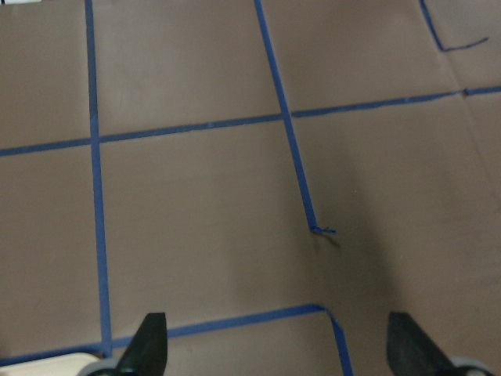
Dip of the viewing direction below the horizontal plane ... 71 deg
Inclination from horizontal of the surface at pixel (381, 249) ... 0 deg
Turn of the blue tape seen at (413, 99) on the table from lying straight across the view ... 10 deg
